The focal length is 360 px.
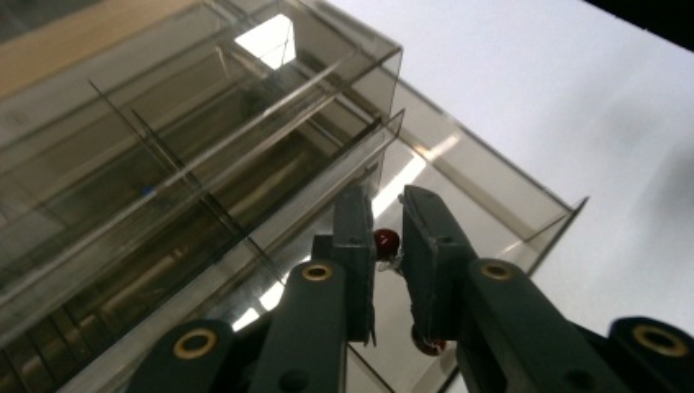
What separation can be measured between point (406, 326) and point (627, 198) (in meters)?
0.162

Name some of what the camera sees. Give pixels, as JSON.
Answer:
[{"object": "small red knob", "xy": [385, 239]}]

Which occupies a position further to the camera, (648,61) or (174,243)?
(648,61)

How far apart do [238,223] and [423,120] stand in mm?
139

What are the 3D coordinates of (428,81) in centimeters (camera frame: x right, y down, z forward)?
(6.0, -8.6, 26.3)

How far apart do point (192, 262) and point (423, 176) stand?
14.4cm

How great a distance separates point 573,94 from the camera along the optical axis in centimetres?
26.0

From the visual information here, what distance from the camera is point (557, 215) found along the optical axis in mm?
211

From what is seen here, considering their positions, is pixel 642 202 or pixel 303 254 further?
pixel 642 202

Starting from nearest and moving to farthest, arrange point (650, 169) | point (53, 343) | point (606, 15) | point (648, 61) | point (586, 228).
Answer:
point (53, 343) → point (586, 228) → point (650, 169) → point (648, 61) → point (606, 15)

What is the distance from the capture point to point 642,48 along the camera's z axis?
286 millimetres

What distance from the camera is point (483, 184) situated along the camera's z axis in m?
0.221

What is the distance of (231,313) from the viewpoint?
0.177 m

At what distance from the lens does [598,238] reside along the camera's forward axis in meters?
0.204

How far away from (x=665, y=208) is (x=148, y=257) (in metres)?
0.305

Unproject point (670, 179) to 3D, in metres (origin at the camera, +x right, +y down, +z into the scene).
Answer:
(0.206, -0.011, 0.225)

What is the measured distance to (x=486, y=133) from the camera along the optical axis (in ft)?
0.789

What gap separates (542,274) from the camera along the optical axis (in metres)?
0.193
